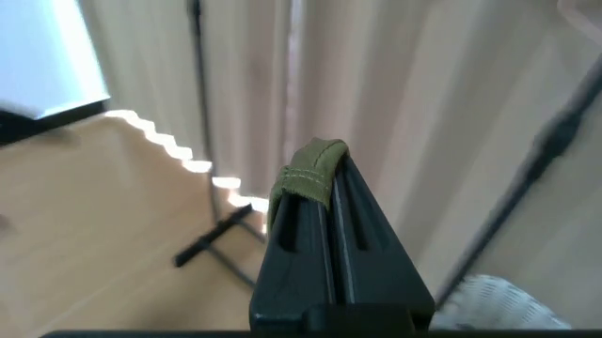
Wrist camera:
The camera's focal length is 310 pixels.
Which of pixel (x=186, y=152) or pixel (x=173, y=43) is the shorter distance from the camera?
(1) pixel (x=186, y=152) (2) pixel (x=173, y=43)
Answer: (2) pixel (x=173, y=43)
pixel (x=251, y=79) further from lens than pixel (x=183, y=141)
(1) No (2) Yes
Answer: (1) No
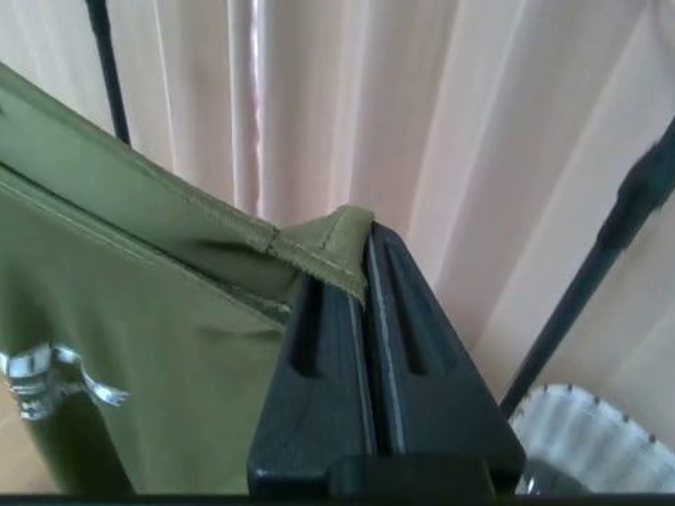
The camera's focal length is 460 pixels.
Which of pixel (x=118, y=45) or pixel (x=663, y=65) is the shorter distance from the camera?
(1) pixel (x=663, y=65) (2) pixel (x=118, y=45)
Answer: (1) pixel (x=663, y=65)
pixel (x=658, y=222) further from lens than pixel (x=560, y=326)
(1) No (2) Yes
Answer: (2) Yes
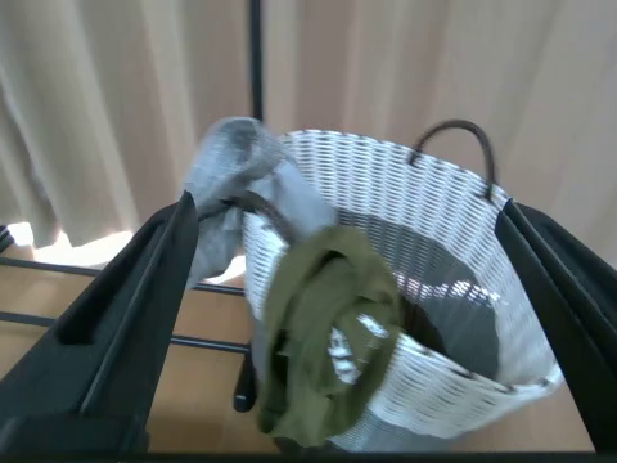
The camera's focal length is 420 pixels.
Which of pixel (x=284, y=310) or pixel (x=237, y=335) is the shorter distance from the camera?
(1) pixel (x=237, y=335) (2) pixel (x=284, y=310)
Answer: (2) pixel (x=284, y=310)
pixel (x=279, y=175) further from lens than pixel (x=25, y=179)
(1) No (2) Yes
Answer: (1) No
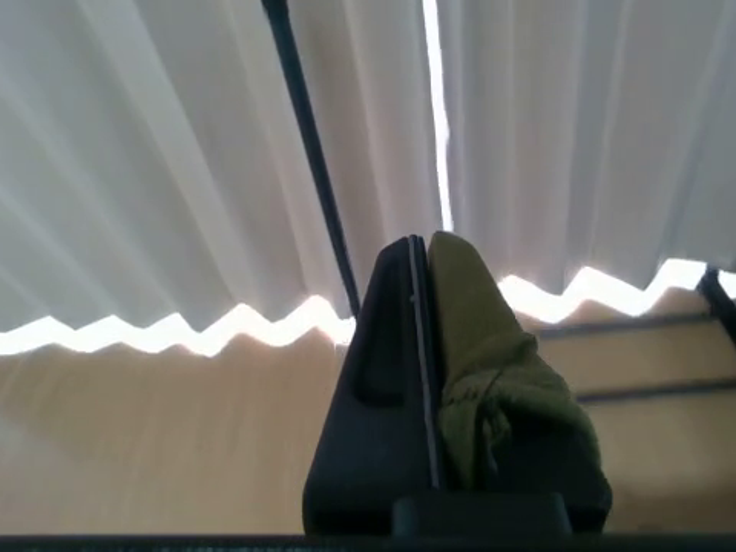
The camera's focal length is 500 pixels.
Which of pixel (x=20, y=289) or pixel (x=627, y=83) is the shorter distance from the camera?
(1) pixel (x=627, y=83) (2) pixel (x=20, y=289)
Answer: (1) pixel (x=627, y=83)
pixel (x=14, y=299) further from lens than pixel (x=450, y=160)
(1) No (2) Yes
Answer: (2) Yes
